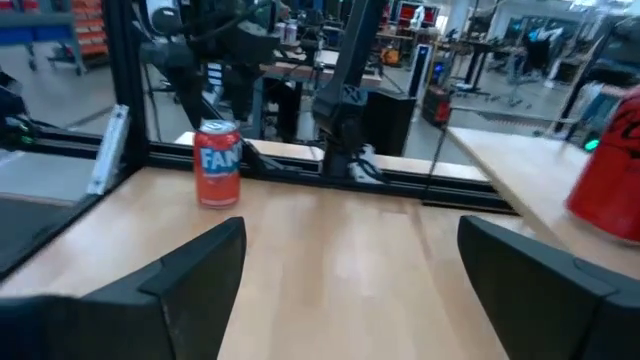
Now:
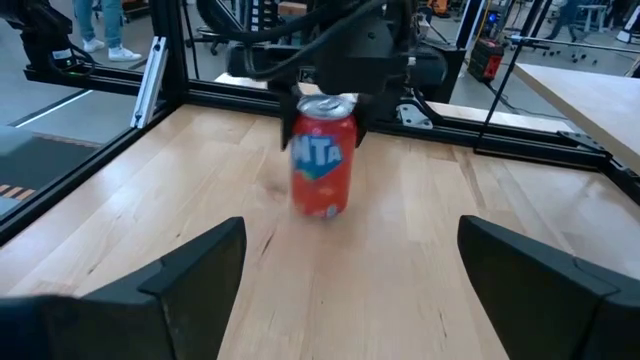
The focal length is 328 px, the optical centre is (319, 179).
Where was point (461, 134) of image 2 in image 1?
[409, 187]
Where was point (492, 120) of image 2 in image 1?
[436, 172]
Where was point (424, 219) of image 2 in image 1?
[377, 273]
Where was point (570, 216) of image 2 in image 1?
hidden
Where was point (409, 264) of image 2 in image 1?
[363, 320]
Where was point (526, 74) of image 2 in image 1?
[456, 137]
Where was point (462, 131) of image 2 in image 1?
[410, 184]
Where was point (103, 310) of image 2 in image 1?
on the gripper
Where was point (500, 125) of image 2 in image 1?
[443, 177]
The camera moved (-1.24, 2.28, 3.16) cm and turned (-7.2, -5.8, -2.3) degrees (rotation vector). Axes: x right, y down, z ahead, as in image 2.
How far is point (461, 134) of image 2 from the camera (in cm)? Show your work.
Match in image 1: (409, 187)
Lens distortion: small
Without the rotation = (409, 187) rotated by (7.2, 5.8, 2.3) degrees = (447, 150)
Shift in y = 150 - 134 = 16 px
Pixels from centre = 150 - 179 = -29 px
Depth = (focal length * move down - pixels from centre * move ahead) / shift = (328 * 2.28 - (-29) * 3.16) / 16 = (747.84 - (-91.64)) / 16 = 839.48 / 16 = 52.5 cm
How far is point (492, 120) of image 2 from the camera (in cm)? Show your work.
Match in image 1: (436, 172)
Lens distortion: small
Without the rotation = (436, 172) rotated by (7.2, 5.8, 2.3) degrees = (477, 135)
Shift in x = 477 - 492 = -15 px
Pixels from centre = 477 - 319 = 158 px
Depth = (focal length * move right - pixels from centre * move ahead) / shift = (328 * (-1.24) - 158 * 3.16) / (-15) = (-406.72 - 499.28) / (-15) = -906 / (-15) = 60.4 cm
